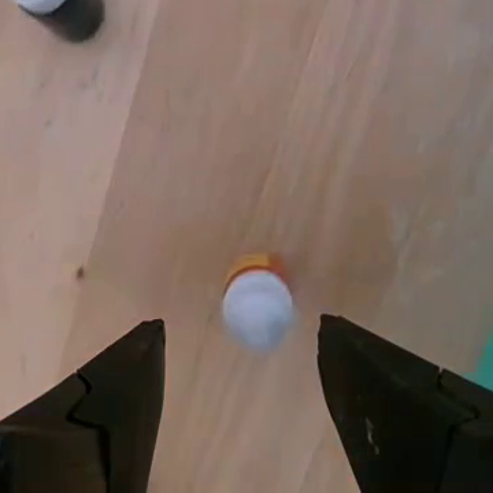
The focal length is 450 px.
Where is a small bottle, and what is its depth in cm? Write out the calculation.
Location: (258, 301)
Opposite edges: (223, 302), (292, 302)
Span in pixels = 292 - 223 = 69 px
Physical span ≈ 1.7 cm
Distance = focal length × physical span / span in pixels = 450 × 1.7 / 69 = 11.1 cm
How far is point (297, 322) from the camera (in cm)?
14.3
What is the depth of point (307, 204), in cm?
13.6
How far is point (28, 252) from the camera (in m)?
0.148
